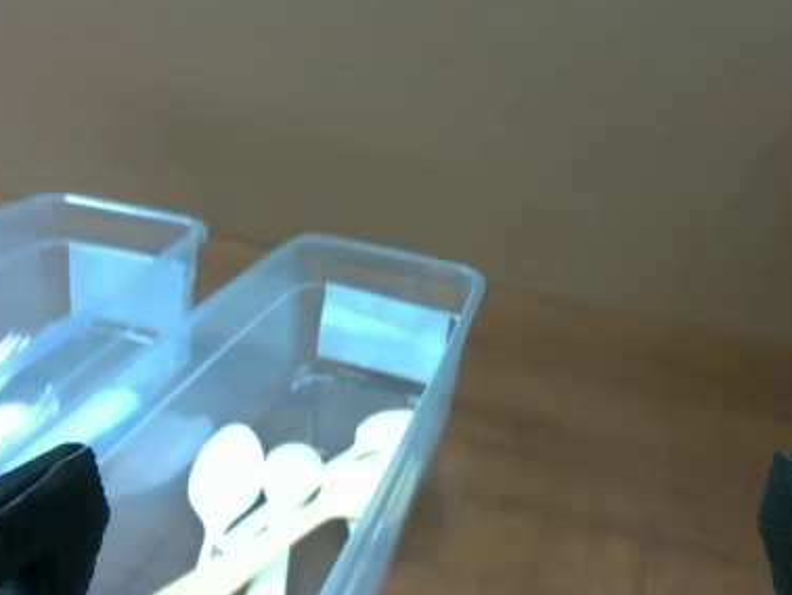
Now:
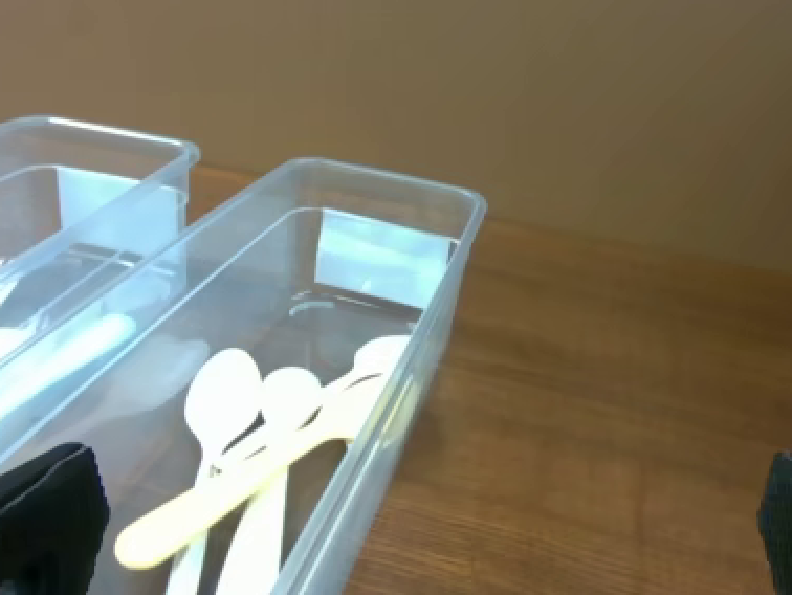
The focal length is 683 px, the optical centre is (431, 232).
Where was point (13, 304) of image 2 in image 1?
[24, 380]
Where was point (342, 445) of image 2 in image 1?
[343, 524]
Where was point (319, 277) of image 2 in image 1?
[321, 351]
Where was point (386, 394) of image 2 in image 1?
[390, 473]
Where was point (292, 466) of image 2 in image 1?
[293, 546]
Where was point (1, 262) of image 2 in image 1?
[19, 338]
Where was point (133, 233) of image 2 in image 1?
[143, 309]
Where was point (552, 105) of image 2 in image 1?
[549, 180]
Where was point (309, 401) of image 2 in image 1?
[310, 478]
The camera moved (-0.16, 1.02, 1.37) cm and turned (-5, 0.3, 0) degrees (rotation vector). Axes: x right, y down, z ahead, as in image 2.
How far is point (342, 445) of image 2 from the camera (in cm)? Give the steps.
Same point in image 1: (343, 524)
Lens distortion: small
With the camera's turn undone = (343, 524) rotated by (5, -0.3, 0) degrees = (342, 456)
Disparity in y = 456 - 445 = 11 px
Pixels from centre = 456 - 232 = 224 px
Depth = (focal length × move down - pixels from centre × move ahead) / disparity = (683 × 1.02 - 224 × 1.37) / 11 = (696.66 - 306.88) / 11 = 389.78 / 11 = 35.4 cm
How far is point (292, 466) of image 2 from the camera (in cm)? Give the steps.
Same point in image 1: (293, 546)
Lens distortion: small
With the camera's turn undone = (293, 546) rotated by (5, -0.3, 0) degrees = (294, 477)
Disparity in y = 477 - 466 = 11 px
Pixels from centre = 477 - 232 = 245 px
Depth = (focal length × move down - pixels from centre × move ahead) / disparity = (683 × 1.02 - 245 × 1.37) / 11 = (696.66 - 335.65) / 11 = 361.01 / 11 = 32.8 cm
